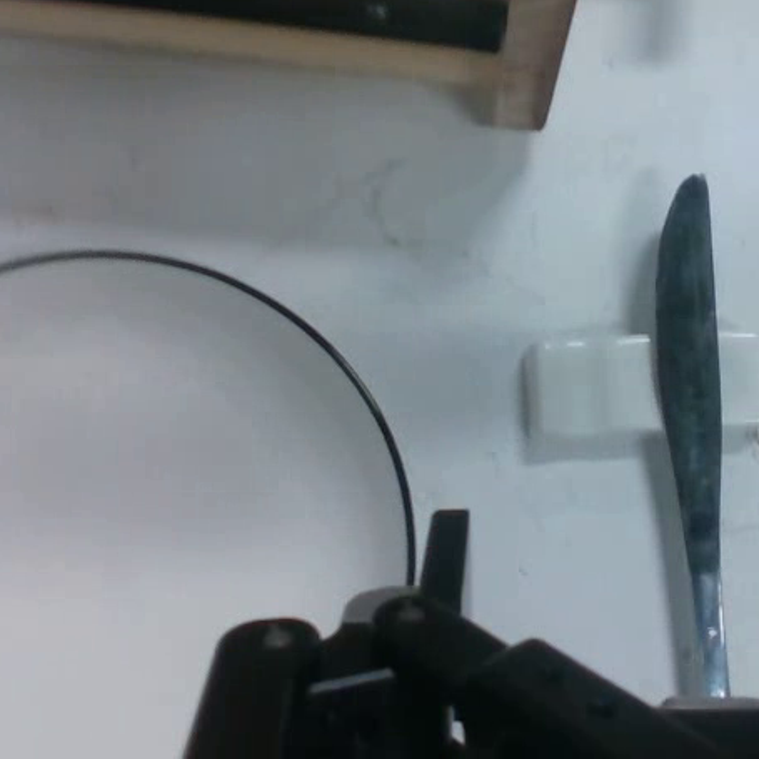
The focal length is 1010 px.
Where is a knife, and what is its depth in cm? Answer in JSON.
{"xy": [689, 392], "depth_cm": 29.7}
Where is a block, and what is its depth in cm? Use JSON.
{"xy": [578, 389], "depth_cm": 29.9}
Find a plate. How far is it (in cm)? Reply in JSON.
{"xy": [154, 511], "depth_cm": 29.7}
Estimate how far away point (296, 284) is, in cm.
31.5
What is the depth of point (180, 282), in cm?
30.9
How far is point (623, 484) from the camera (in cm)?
30.9
